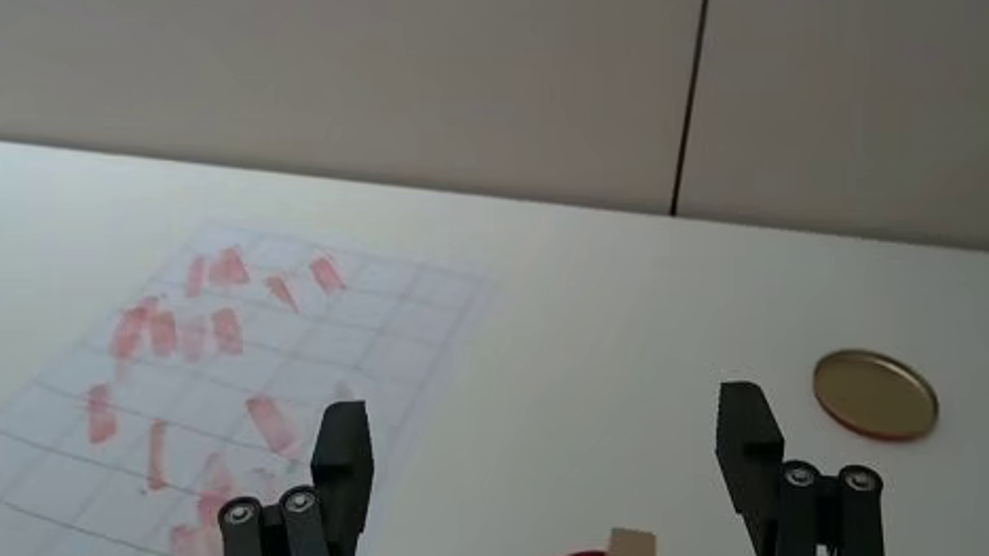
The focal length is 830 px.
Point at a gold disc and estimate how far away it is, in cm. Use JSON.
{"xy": [873, 394], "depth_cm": 47.0}
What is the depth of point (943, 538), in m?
0.404
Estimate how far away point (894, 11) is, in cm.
53.3
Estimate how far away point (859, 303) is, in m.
0.530
